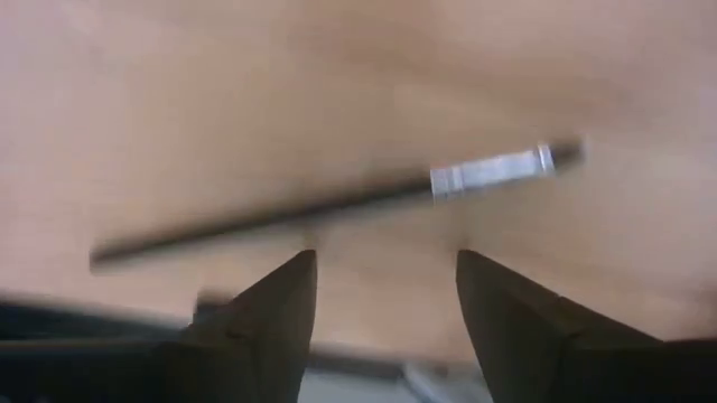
- Find the depth of pixel x=193, y=301.
- Approximately 5.3 in
- How far from the camera would you say pixel x=633, y=185 is?
- Approximately 4.0 in
- From the camera, how far is pixel x=207, y=59?
- Approximately 3.4 in
- camera to pixel x=369, y=377 distance pls
- Approximately 6.3 in
- Camera distance of pixel x=606, y=204?
- Approximately 4.2 in
- does pixel x=93, y=67 sit further than 1.4 in away from the lens
Write 1 for yes and 0 for no.
- 1
